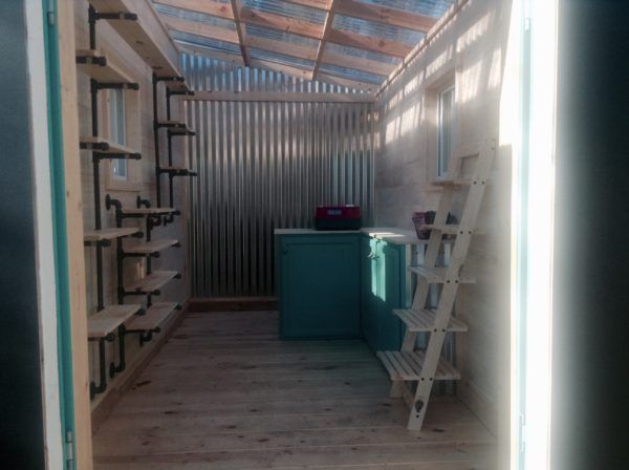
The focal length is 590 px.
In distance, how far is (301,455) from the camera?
2721mm

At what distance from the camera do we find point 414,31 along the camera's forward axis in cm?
409

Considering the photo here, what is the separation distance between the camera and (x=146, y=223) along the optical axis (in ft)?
13.6

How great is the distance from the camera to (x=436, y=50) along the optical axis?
3805 mm

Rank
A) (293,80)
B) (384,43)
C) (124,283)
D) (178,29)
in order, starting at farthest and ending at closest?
(293,80), (178,29), (384,43), (124,283)

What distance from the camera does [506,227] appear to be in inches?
104

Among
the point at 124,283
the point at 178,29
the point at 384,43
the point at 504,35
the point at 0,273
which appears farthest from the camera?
the point at 178,29

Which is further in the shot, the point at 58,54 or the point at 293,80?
the point at 293,80

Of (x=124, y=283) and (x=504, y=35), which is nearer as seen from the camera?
(x=504, y=35)

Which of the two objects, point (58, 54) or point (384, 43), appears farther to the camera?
point (384, 43)

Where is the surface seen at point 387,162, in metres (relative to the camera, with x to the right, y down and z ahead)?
(0.69, -0.69, 5.64)

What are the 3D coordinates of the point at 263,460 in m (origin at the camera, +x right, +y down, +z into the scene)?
(-0.23, 1.02, 2.68)

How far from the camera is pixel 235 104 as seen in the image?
20.0ft

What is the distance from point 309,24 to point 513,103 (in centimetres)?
223

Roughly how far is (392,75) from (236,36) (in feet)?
4.63

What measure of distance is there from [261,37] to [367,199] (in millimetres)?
2017

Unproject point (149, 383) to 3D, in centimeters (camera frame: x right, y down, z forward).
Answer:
(-106, 96, 381)

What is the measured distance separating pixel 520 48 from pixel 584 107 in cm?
27

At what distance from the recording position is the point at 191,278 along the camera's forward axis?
621 cm

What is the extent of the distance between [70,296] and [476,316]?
2.18 meters

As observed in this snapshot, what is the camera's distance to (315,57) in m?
5.28

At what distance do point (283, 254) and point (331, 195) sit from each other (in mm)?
1652

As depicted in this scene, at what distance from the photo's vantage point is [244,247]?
245 inches
